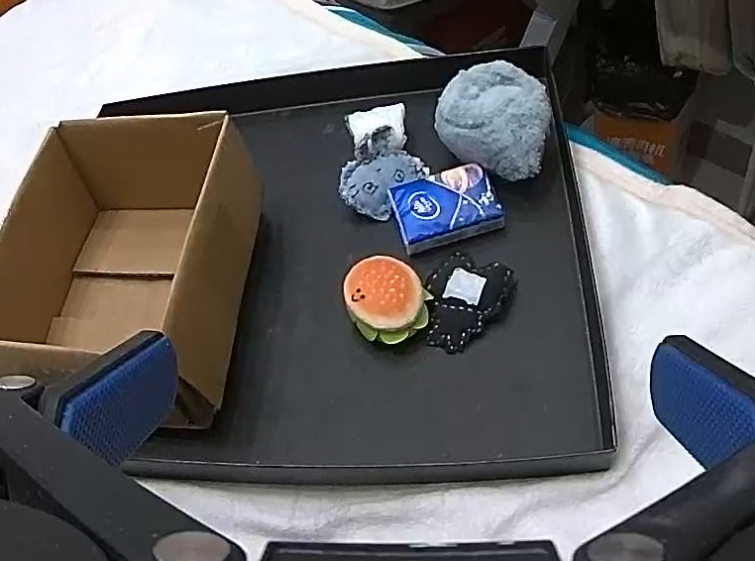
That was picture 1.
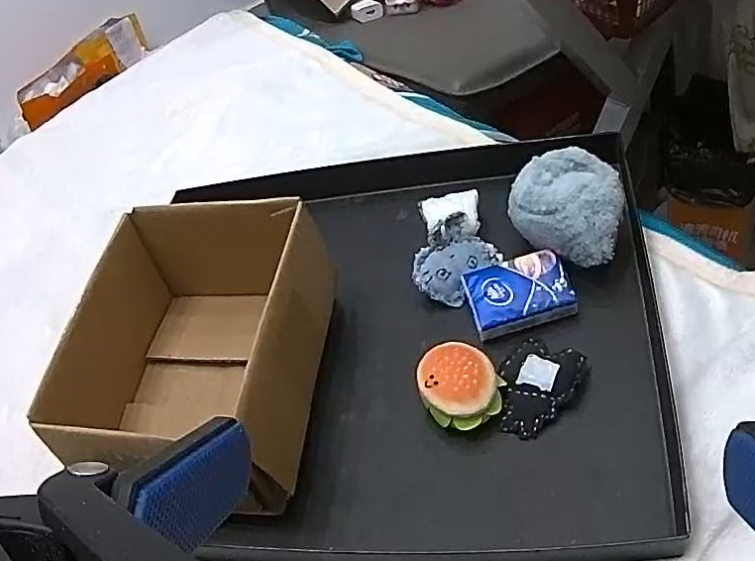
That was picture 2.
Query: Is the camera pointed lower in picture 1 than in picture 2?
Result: yes
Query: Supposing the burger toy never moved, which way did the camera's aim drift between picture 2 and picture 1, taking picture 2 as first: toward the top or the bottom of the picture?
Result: the bottom
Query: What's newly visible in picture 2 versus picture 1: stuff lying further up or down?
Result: up
